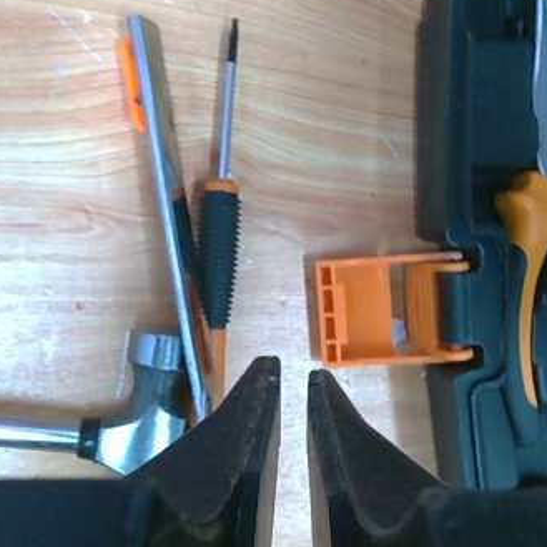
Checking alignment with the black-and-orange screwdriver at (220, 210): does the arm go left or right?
left
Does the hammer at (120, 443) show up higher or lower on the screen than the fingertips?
In the picture, the hammer at (120, 443) appears lower than the fingertips.
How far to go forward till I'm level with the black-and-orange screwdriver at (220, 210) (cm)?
6.6 cm forward.
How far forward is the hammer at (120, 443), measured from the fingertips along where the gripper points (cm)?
It's 0.8 cm.
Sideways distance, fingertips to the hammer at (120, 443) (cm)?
Probably 5.1 cm left.
